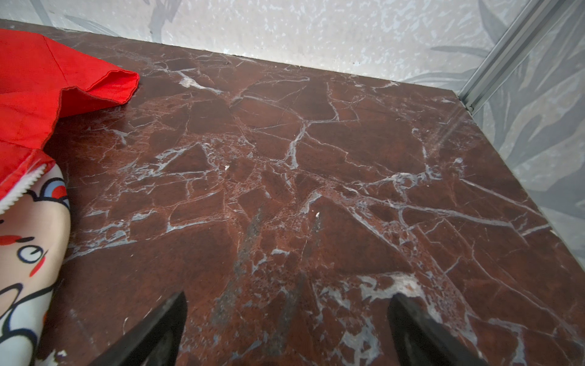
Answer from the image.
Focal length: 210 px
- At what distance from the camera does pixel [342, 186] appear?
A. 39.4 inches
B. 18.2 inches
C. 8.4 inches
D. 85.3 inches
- C
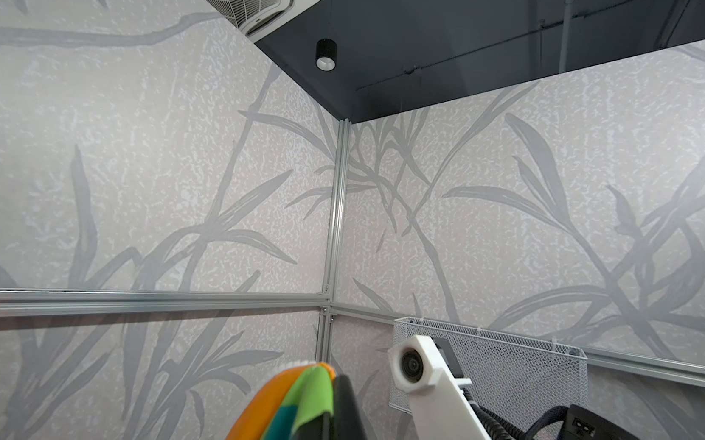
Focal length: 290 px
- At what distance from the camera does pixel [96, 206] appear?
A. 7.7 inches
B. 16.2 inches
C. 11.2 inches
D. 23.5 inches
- B
